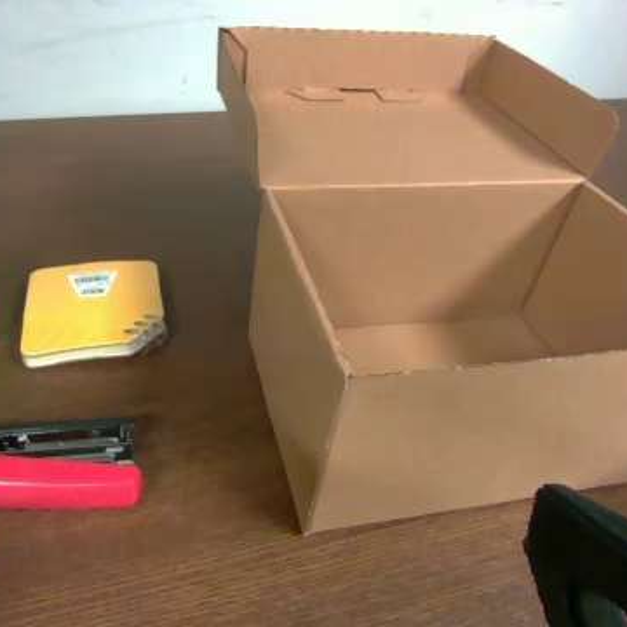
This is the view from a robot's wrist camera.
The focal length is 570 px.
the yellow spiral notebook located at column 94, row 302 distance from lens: 33 cm.
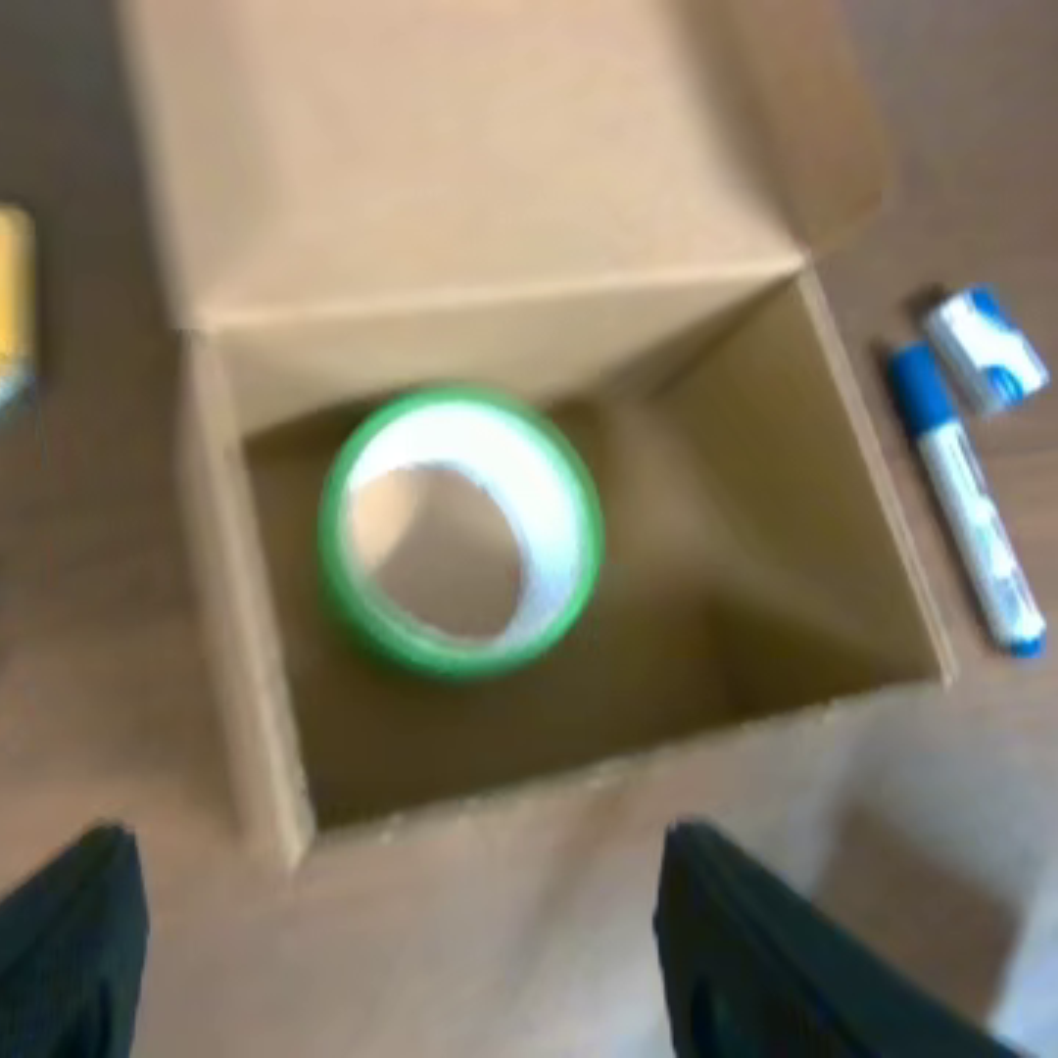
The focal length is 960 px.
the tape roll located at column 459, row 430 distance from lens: 33 cm.
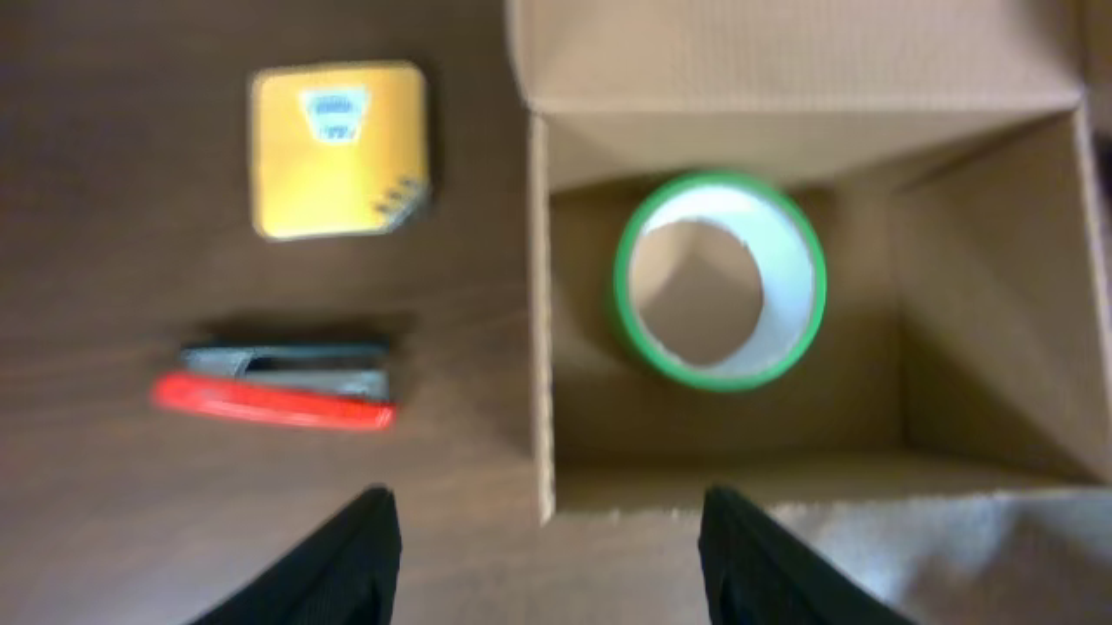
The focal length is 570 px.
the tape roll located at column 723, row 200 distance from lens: 26 cm.
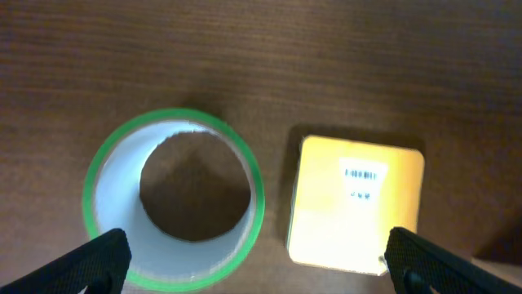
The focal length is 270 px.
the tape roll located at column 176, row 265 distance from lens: 14 cm.
